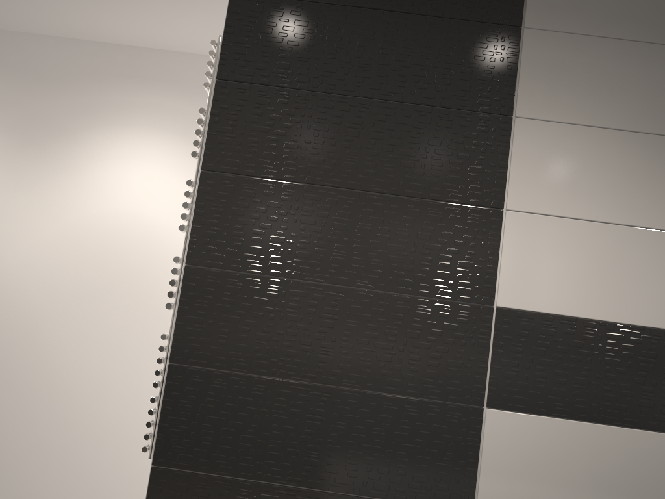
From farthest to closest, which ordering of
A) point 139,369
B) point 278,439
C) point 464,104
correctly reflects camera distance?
point 139,369, point 464,104, point 278,439

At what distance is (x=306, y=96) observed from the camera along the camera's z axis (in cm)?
171

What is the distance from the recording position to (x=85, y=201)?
9.50 ft

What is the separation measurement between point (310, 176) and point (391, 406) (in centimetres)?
69

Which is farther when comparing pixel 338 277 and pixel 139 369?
pixel 139 369

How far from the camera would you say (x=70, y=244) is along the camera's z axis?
2872 millimetres

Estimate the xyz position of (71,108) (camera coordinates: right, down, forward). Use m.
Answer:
(-1.34, -0.63, 2.96)

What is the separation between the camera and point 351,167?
168 cm

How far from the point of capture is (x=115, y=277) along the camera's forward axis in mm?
2847

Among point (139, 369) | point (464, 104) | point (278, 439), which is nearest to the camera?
point (278, 439)

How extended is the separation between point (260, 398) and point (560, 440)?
0.84m

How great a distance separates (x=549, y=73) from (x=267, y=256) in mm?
994

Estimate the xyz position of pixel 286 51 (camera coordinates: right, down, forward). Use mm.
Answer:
(-138, -540, 1731)

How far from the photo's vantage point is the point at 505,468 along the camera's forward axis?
157cm

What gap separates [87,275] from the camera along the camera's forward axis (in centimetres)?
285

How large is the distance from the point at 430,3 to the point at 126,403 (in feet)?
7.36

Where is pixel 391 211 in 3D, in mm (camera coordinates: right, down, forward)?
(170, -55, 1665)

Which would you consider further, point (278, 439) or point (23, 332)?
point (23, 332)

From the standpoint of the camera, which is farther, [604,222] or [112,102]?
[112,102]

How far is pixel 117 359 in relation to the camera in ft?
9.18

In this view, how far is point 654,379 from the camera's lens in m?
1.60

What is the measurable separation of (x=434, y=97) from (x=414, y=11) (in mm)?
277

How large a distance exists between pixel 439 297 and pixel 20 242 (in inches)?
88.3
